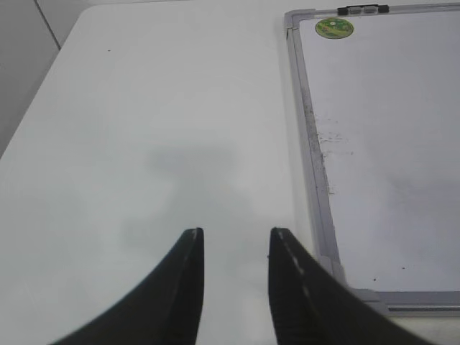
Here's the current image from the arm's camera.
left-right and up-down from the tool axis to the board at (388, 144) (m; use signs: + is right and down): [0.170, 0.048]
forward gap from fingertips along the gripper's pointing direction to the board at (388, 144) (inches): 10.8
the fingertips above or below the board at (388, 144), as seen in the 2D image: below
